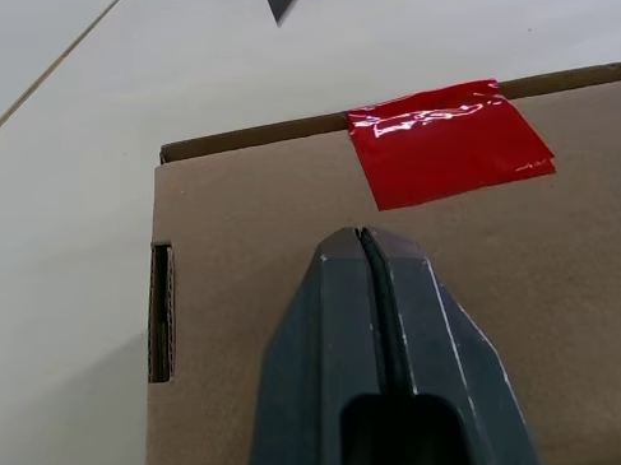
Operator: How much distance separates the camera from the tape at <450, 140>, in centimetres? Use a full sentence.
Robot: The tape at <450, 140> appears at a camera distance of 12.1 cm.
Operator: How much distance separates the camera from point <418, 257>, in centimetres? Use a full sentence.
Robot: Point <418, 257> appears at a camera distance of 8.0 cm.
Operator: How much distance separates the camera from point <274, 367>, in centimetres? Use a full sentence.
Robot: Point <274, 367> appears at a camera distance of 6.4 cm.
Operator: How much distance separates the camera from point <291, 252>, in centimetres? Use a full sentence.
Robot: Point <291, 252> appears at a camera distance of 10.5 cm.
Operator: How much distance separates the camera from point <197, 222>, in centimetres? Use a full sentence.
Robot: Point <197, 222> appears at a camera distance of 11.3 cm.
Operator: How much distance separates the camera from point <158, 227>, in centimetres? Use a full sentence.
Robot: Point <158, 227> appears at a camera distance of 11.3 cm.
